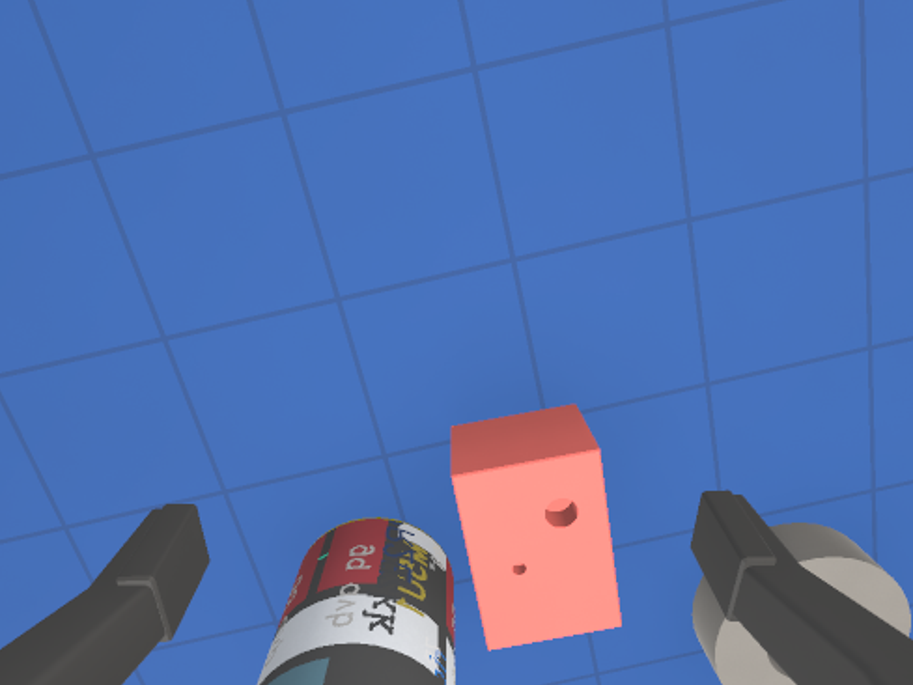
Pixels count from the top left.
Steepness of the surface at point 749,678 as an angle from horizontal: 0 degrees
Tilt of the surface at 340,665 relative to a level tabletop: 90 degrees
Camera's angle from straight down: 17 degrees
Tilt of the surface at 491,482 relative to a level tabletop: 0 degrees
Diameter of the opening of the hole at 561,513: 1 cm
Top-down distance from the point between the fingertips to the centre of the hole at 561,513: 4 cm
